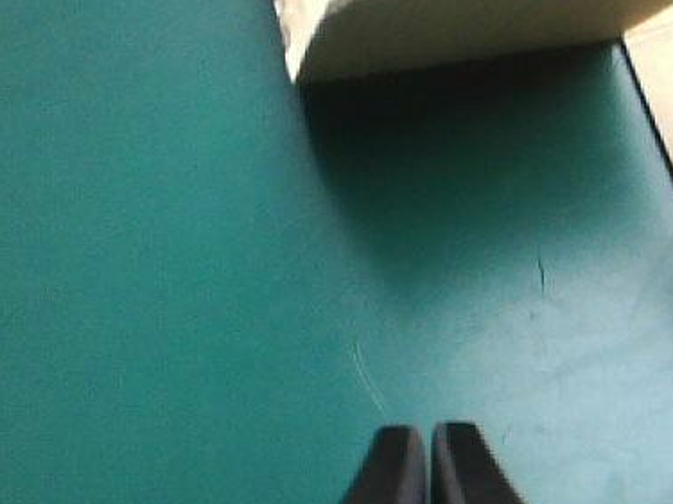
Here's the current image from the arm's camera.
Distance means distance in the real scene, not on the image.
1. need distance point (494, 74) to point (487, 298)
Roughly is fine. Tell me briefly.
The distance of point (494, 74) from point (487, 298) is about 7 cm.
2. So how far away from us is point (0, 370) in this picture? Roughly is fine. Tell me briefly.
Looking through the camera, point (0, 370) is about 26 cm away.
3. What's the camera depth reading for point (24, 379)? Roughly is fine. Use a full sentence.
From the viewpoint of this photo, point (24, 379) is 25 cm away.
